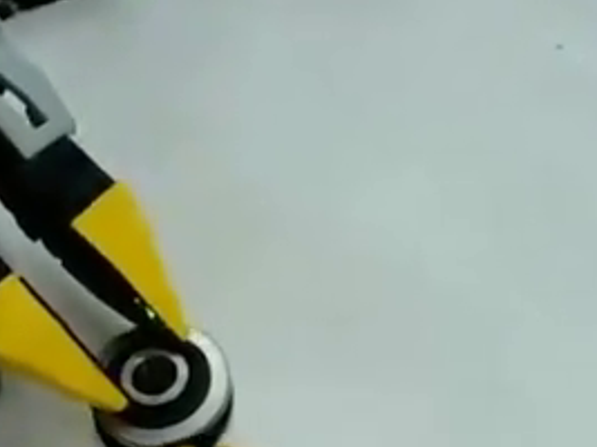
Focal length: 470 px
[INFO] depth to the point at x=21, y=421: 12.6 centimetres
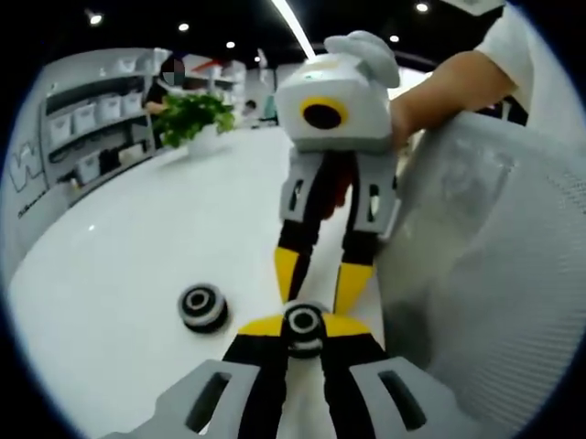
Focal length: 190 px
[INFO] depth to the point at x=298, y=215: 14.7 centimetres
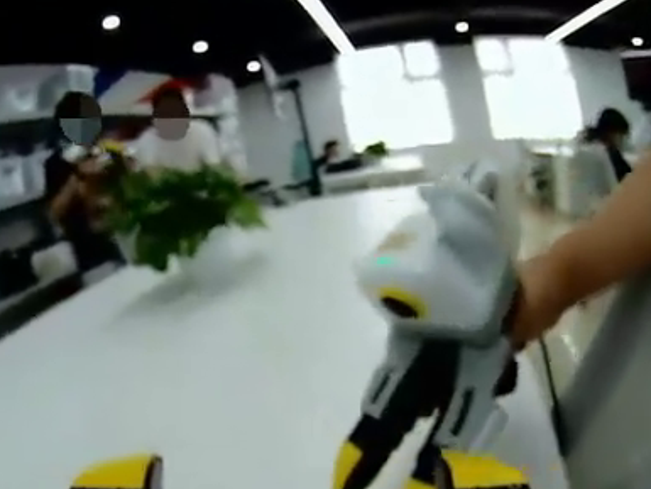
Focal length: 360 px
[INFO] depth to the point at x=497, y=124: 453.3 centimetres
